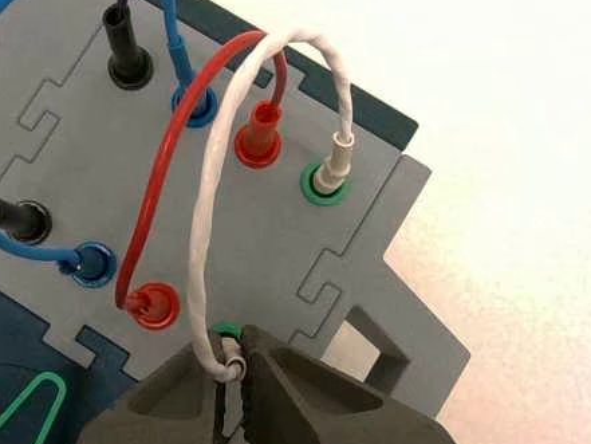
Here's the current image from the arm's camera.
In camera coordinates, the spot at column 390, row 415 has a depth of 8.9 centimeters.
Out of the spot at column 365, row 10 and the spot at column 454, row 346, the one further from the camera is the spot at column 365, row 10.
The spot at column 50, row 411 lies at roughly 13.5 centimeters from the camera.
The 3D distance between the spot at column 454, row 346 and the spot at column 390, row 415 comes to 9.0 centimeters.
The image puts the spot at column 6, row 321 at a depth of 15.5 centimeters.
